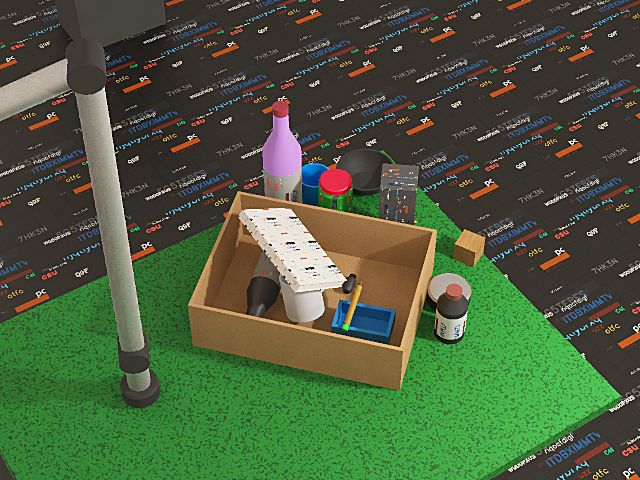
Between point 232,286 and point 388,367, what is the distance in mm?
385

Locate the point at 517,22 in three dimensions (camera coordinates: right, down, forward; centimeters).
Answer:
(70.8, -77.9, 448.0)

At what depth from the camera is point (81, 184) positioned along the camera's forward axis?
393.7 centimetres

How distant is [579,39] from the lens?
4415mm

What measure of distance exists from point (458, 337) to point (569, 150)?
1833 millimetres

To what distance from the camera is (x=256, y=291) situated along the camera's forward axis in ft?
7.791

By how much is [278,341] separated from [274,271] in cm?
17.8

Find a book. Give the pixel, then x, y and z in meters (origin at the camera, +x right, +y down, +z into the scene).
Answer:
[292,249], at (-0.051, 0.018, 2.315)

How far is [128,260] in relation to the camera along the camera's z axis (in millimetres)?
2001

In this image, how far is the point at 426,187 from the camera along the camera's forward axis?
392.6 centimetres

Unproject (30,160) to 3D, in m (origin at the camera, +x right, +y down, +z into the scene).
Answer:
(-0.928, -0.255, 4.010)

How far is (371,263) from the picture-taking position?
2494 mm

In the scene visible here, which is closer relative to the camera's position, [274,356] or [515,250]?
[274,356]

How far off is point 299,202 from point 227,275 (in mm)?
212

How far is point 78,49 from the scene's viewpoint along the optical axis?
5.572ft

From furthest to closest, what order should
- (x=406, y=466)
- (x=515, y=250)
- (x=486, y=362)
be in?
(x=515, y=250) → (x=486, y=362) → (x=406, y=466)

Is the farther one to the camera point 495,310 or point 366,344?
point 495,310

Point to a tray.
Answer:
[365, 322]

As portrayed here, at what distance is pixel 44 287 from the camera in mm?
3654
